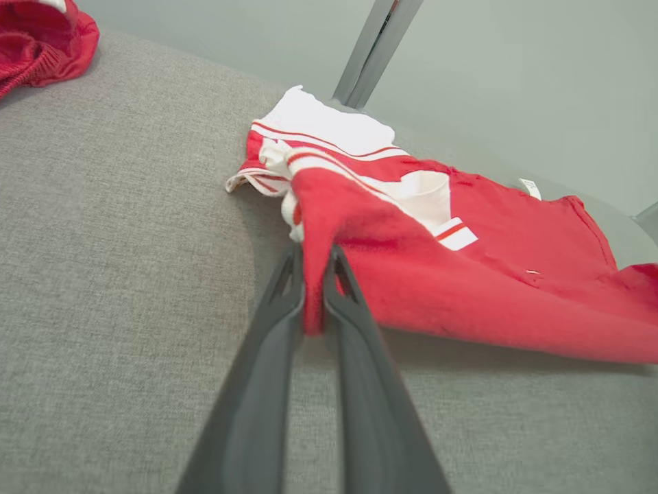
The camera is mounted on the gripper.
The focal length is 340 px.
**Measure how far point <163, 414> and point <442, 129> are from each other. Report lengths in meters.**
0.78m

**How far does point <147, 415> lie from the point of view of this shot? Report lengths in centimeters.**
14cm

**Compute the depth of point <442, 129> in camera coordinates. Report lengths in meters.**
0.76m

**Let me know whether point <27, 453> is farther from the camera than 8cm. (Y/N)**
Y

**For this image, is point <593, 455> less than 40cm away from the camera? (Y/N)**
Y

